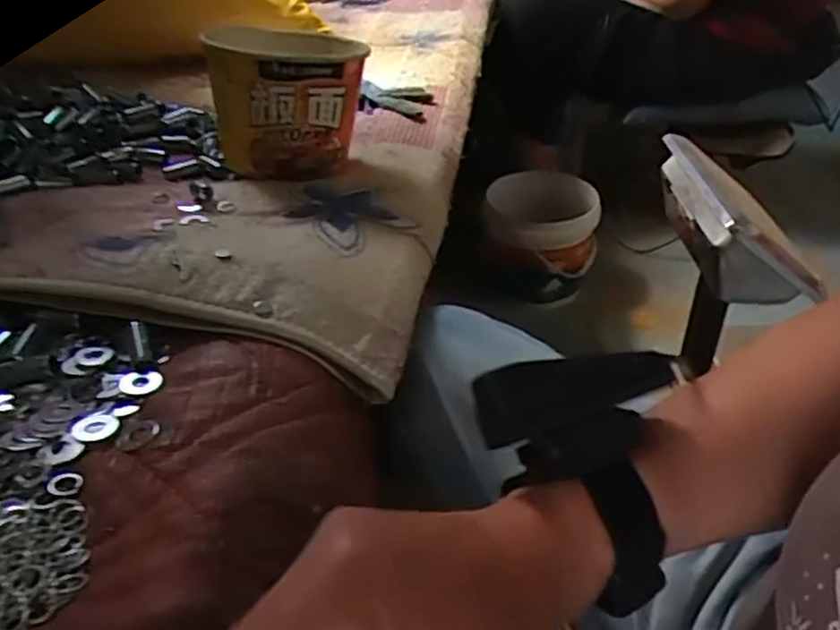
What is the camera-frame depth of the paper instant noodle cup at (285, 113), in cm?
63.9
